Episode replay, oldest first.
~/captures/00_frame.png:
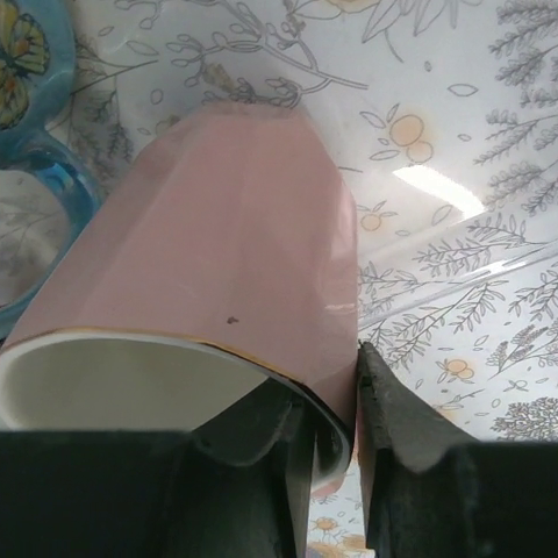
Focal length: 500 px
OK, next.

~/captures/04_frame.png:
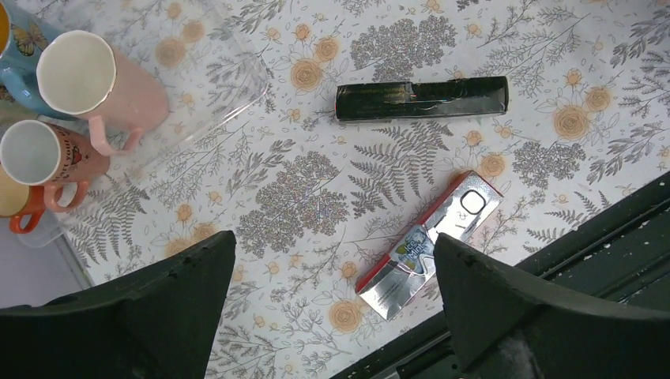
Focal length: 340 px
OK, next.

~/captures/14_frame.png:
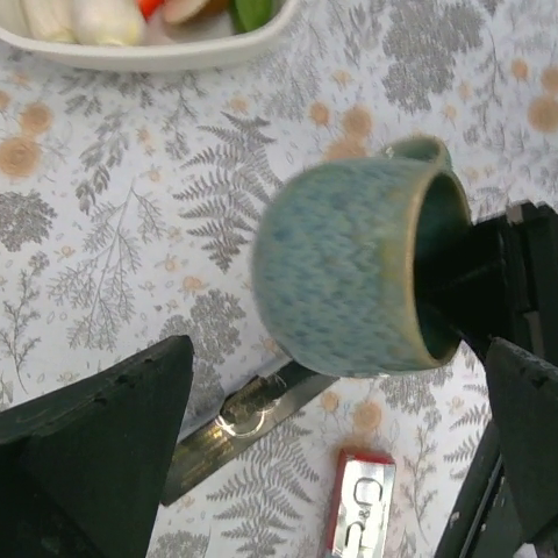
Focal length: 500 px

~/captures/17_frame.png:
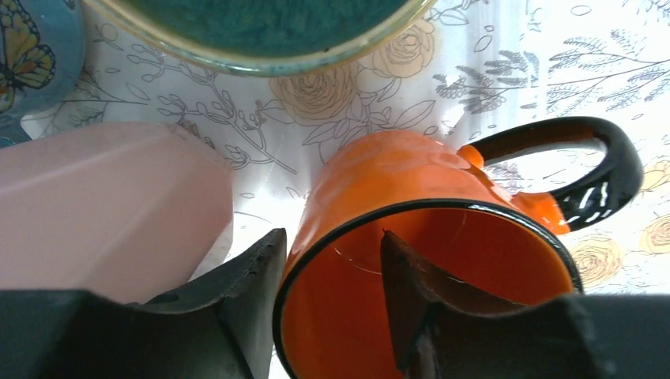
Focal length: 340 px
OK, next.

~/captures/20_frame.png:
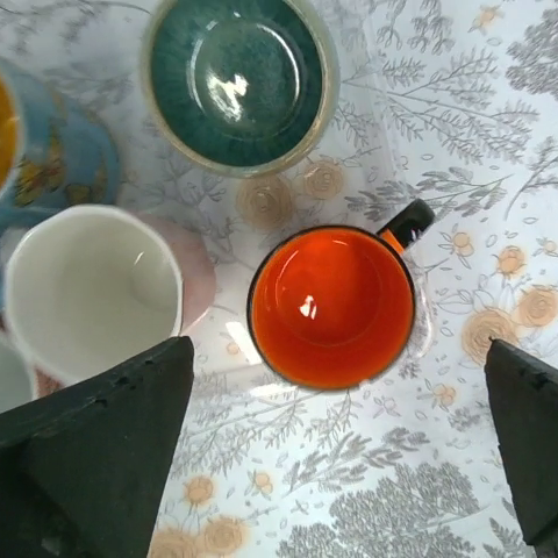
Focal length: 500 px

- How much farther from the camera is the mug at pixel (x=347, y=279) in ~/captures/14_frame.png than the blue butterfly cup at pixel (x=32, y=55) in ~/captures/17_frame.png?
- 8.7 cm
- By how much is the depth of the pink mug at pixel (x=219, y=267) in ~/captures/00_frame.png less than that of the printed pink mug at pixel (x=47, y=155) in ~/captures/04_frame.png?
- 26.8 cm
